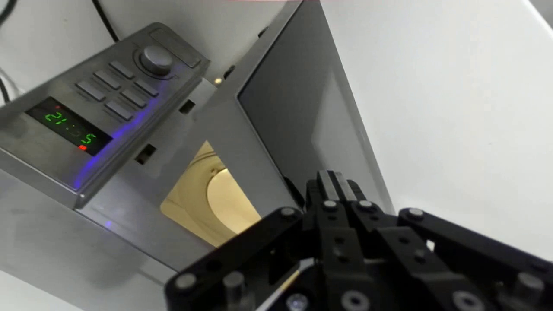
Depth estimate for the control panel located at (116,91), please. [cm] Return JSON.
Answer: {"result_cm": 27.2}
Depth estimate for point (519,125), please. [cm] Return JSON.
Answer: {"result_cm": 35.5}
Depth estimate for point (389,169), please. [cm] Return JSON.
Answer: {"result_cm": 44.3}
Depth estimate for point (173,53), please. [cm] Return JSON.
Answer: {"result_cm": 34.7}
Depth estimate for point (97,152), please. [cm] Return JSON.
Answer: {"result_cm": 23.2}
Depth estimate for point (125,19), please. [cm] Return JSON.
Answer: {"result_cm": 39.1}
